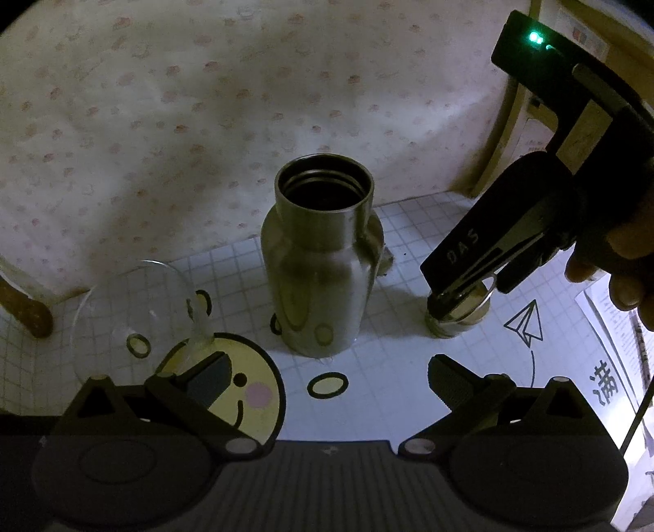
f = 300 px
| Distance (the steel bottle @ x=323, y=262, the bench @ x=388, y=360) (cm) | 13.0 |
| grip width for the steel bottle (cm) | 6.6 |
